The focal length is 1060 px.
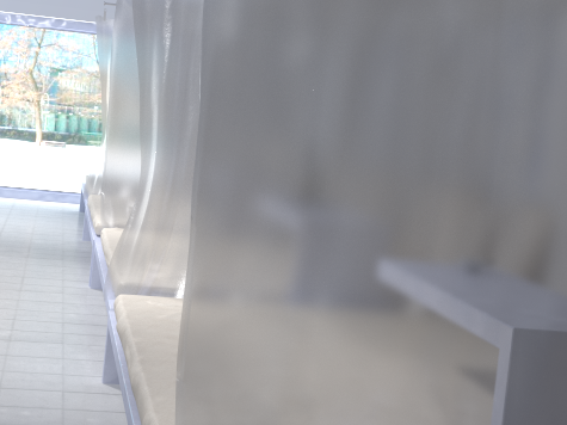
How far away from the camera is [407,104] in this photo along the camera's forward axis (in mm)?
2347

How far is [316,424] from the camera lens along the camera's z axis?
2.38 m

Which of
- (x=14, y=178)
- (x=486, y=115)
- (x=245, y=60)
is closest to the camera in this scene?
(x=245, y=60)

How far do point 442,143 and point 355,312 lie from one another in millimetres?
421

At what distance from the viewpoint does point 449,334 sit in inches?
95.9

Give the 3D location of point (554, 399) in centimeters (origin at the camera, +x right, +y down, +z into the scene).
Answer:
(62, 43, 248)

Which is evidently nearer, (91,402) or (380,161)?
(380,161)

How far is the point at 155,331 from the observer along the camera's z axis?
3681 millimetres

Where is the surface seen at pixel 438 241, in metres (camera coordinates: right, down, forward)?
(0.35, 0.06, 2.39)

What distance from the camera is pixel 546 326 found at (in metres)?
2.45

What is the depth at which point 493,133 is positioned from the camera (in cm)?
240

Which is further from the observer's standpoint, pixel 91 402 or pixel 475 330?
pixel 91 402

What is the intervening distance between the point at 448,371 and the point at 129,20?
4.55m

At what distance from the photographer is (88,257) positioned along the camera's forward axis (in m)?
7.87

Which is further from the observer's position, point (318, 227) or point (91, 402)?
point (91, 402)

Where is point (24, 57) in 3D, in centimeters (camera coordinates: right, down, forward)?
(-321, -191, 1294)

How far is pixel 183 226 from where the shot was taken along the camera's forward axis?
4514 mm

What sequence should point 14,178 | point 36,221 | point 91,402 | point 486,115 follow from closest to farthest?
point 486,115 < point 91,402 < point 36,221 < point 14,178

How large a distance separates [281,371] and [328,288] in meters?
0.21

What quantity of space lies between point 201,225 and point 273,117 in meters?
0.28

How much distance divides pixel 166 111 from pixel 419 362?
2254 millimetres

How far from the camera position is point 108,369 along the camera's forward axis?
4439mm

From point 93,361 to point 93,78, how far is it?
8800 millimetres
